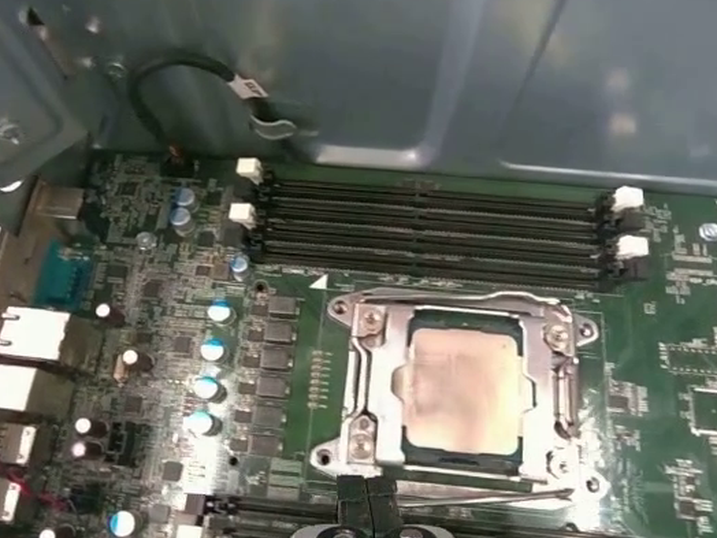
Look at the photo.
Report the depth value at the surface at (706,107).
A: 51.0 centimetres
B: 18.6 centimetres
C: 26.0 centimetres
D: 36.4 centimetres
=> B
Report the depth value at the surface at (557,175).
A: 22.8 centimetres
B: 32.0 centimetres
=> A
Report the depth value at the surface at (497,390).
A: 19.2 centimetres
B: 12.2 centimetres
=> A
